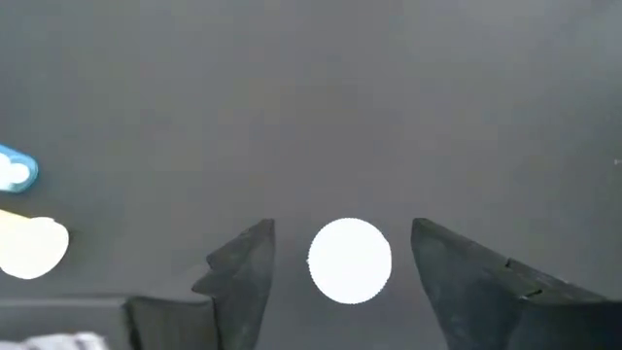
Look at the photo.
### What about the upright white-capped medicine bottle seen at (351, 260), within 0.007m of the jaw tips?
No

